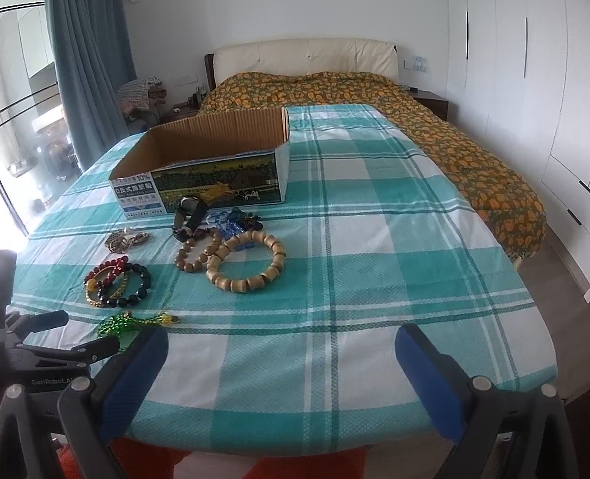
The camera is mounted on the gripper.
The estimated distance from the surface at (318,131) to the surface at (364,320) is 495 mm.
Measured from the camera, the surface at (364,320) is 246 mm away.
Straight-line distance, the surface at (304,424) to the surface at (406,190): 356 mm.
